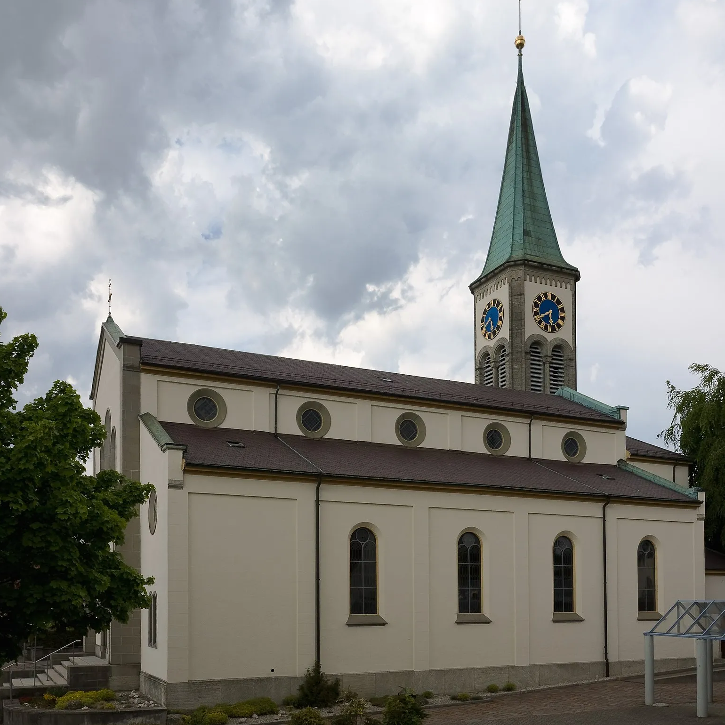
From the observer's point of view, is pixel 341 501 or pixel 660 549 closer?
pixel 341 501

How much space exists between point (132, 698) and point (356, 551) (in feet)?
27.6

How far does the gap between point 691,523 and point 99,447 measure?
89.1 feet

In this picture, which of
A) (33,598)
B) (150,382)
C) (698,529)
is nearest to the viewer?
(33,598)

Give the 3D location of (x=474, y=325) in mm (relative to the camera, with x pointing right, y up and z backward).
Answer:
(7469, 2454, -58130)

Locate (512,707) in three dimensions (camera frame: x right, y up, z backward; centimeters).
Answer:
(480, -1101, -2821)

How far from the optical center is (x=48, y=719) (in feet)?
79.7

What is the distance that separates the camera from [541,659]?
32879 millimetres

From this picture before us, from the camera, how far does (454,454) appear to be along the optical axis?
36678 millimetres

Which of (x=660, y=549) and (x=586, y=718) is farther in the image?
(x=660, y=549)

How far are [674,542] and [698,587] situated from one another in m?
2.17

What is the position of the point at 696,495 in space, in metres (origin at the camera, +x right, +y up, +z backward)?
(14.41, -5.77, -37.87)

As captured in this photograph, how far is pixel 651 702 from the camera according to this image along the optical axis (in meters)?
28.2

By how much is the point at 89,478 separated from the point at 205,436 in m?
12.2

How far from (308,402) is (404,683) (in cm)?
1097

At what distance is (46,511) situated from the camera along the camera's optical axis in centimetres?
1655

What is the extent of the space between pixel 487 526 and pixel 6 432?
20274 millimetres

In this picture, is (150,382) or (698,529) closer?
(150,382)

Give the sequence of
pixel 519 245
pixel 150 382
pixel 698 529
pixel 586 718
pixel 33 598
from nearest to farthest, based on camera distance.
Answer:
1. pixel 33 598
2. pixel 586 718
3. pixel 150 382
4. pixel 698 529
5. pixel 519 245

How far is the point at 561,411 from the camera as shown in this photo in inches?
1615

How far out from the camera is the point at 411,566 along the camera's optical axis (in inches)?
1220

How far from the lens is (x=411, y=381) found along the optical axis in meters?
40.4

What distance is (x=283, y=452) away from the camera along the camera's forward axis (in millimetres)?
31115
